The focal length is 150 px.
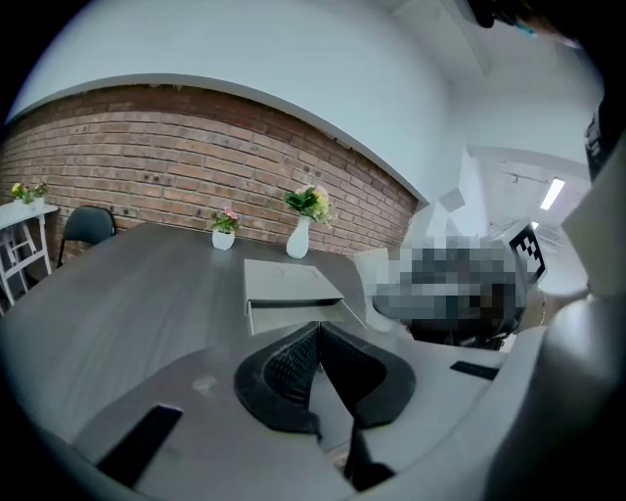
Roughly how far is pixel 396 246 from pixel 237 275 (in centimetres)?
140.2

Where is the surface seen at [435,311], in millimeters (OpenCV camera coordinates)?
(100, 51, 97)

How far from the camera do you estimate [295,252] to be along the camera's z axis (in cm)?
68.8

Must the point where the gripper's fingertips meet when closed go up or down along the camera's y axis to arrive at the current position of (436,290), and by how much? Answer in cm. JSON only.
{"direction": "up", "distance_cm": 2.0}

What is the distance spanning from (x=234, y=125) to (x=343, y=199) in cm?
73.7

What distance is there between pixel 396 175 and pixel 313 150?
62.8 cm

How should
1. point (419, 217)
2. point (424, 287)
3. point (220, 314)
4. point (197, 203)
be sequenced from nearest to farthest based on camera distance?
point (424, 287) → point (220, 314) → point (197, 203) → point (419, 217)

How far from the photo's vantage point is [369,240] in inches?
44.97

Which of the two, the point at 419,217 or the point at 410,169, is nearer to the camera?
the point at 410,169

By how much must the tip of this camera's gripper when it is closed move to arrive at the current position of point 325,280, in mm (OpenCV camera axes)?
(23, 39, 334)

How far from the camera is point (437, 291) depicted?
3.91 inches

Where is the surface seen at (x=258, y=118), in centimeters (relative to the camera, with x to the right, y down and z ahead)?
(-27.5, -64.2, 55.4)

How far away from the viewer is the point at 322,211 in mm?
647

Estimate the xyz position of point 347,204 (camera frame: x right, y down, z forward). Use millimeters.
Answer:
(216, -299, 942)

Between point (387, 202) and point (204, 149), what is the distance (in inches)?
49.00

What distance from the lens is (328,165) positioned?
79.2 centimetres

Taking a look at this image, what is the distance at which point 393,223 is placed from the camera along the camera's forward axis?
3.973ft

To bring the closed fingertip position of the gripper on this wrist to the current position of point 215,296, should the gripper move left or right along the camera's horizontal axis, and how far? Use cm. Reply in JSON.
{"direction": "left", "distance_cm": 23.4}

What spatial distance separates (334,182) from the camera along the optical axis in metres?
0.845

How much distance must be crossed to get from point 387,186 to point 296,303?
1114mm

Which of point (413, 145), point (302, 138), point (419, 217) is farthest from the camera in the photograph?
point (419, 217)

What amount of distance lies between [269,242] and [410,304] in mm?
780

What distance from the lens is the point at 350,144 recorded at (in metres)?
0.735

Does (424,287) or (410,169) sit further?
(410,169)

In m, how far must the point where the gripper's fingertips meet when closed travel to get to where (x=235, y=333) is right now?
0.212

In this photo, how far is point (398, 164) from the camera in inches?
33.27

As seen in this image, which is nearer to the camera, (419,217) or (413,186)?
(413,186)
